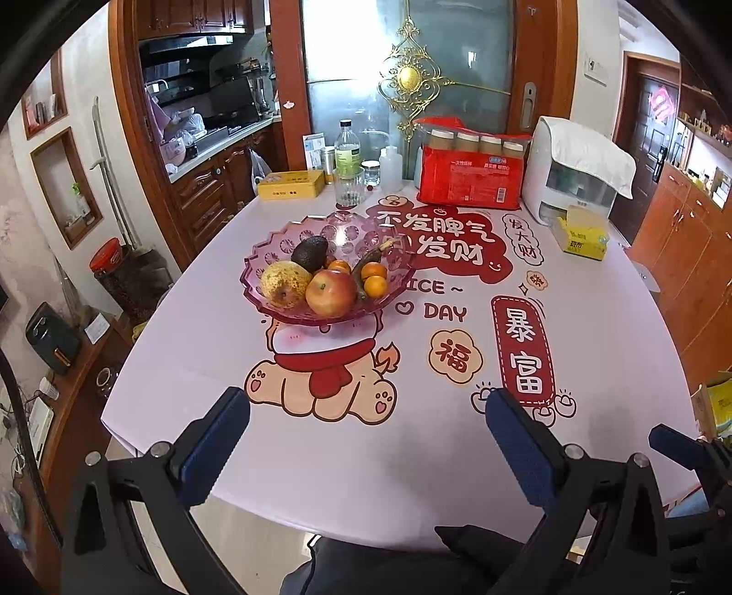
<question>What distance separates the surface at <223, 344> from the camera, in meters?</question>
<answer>0.411</answer>
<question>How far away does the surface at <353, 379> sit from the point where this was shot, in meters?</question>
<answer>0.370</answer>
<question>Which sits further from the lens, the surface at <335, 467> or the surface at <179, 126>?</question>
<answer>surface at <179, 126></answer>
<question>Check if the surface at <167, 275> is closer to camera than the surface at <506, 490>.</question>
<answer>Nope</answer>
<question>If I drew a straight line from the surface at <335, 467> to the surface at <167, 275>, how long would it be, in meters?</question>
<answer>1.576</answer>
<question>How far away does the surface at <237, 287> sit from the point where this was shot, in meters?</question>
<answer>0.501</answer>
